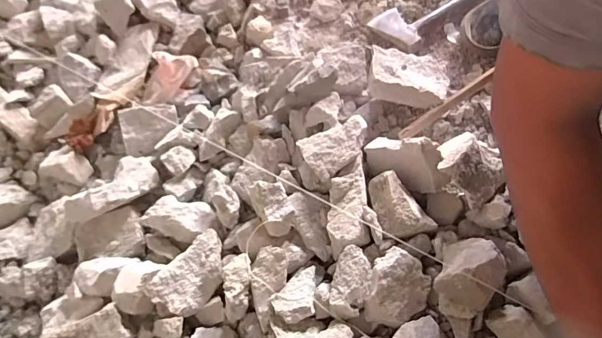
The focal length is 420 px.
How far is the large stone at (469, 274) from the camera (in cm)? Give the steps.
Edge pixels: (470, 238), (469, 320)
True size ≈ 8.5 cm
Size in the image = √((470 − 469)² + (320 − 238)²) = 82 px
Distance from the camera = focal length × true size / size in the image = 420 × 8.5 / 82 = 43.5 cm
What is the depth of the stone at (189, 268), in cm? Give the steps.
Edge pixels: (153, 304), (221, 243)
True size ≈ 10.4 cm
Size in the image = √((221 − 153)² + (304 − 243)²) = 91 px
Distance from the camera = focal length × true size / size in the image = 420 × 10.4 / 91 = 48.0 cm
